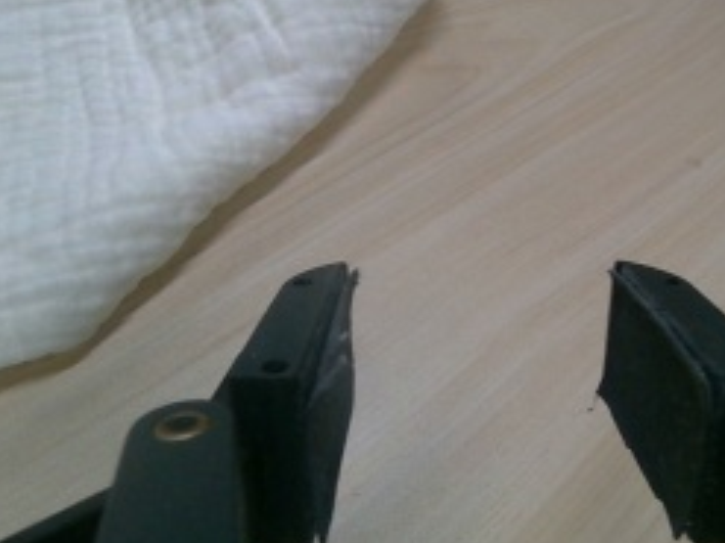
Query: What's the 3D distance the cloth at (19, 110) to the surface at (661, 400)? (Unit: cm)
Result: 20.2 cm
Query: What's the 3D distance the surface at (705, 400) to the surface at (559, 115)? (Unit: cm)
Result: 19.9 cm
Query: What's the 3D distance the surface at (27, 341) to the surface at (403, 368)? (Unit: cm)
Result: 9.2 cm
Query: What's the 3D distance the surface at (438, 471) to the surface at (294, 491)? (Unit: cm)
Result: 8.9 cm
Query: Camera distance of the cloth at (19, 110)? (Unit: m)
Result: 0.205 m
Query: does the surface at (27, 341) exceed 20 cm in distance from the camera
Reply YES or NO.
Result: NO
